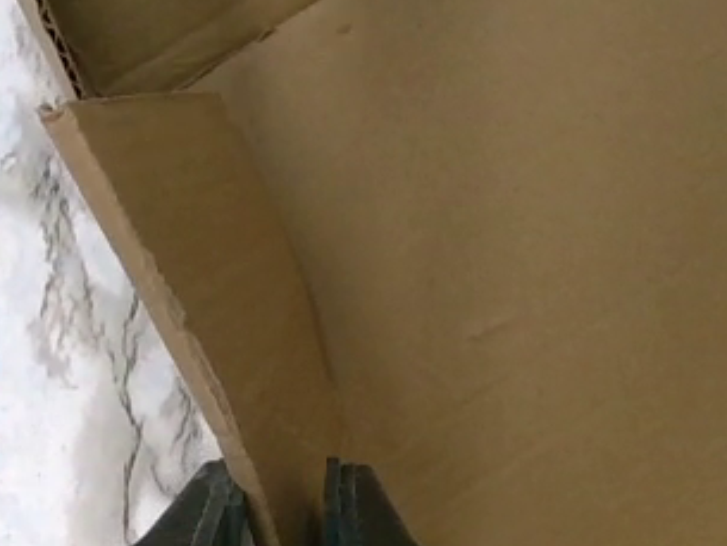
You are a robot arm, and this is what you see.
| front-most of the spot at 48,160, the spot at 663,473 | the spot at 663,473 |
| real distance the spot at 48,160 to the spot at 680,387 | 19.9cm |
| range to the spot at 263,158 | 18.6cm |
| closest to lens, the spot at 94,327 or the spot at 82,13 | the spot at 82,13 |
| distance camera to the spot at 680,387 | 19.6cm |
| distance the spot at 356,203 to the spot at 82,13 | 6.2cm |
